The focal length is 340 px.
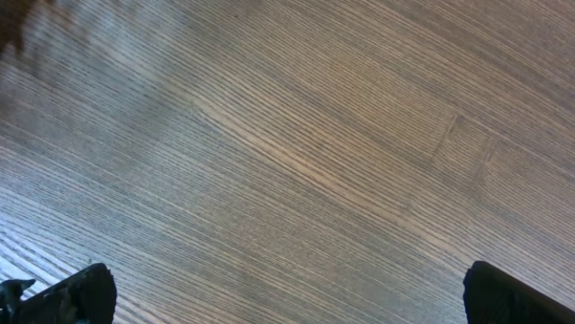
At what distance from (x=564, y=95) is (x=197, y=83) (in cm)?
28.1

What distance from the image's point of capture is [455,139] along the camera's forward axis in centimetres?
24.9

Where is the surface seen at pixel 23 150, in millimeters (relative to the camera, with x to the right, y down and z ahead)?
(-167, -7, 215)

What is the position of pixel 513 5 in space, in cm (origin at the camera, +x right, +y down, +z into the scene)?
(17.8, -12.3, 26.3)

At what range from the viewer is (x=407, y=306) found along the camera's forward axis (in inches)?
9.31

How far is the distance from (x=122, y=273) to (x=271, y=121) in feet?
0.453

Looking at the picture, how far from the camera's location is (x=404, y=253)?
0.239 metres

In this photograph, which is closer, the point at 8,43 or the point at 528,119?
the point at 8,43

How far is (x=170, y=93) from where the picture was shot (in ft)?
0.745

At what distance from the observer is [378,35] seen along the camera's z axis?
248 millimetres

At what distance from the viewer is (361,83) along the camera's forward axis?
24.4 centimetres

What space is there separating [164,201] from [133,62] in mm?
95

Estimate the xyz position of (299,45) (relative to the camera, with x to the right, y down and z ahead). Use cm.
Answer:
(0.8, -8.2, 24.0)

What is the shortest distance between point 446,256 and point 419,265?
0.022m

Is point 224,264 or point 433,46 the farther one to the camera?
point 433,46

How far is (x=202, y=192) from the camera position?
22.6 cm

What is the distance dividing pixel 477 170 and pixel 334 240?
0.393ft

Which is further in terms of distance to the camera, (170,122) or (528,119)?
(528,119)

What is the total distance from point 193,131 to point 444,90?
0.605ft

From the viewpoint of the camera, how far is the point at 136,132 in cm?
22.3

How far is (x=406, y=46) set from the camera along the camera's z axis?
0.250 meters
